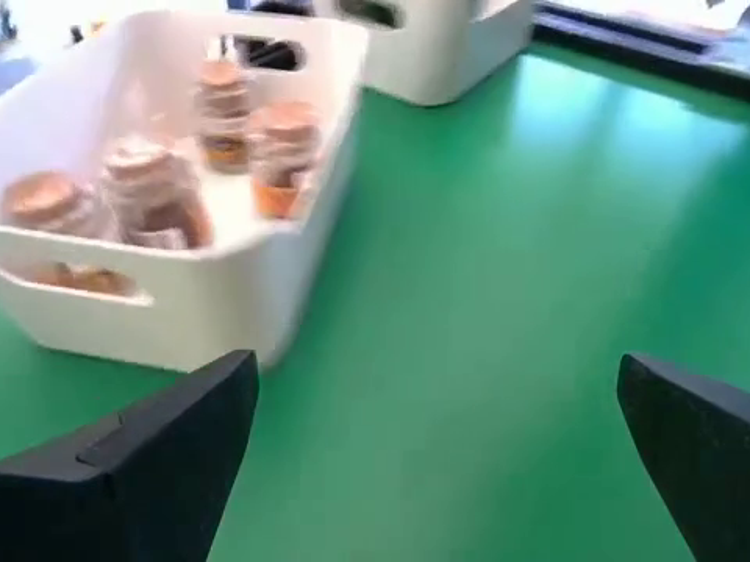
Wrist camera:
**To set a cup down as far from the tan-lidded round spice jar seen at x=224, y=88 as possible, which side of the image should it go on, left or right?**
right

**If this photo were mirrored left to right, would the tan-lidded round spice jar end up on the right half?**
yes

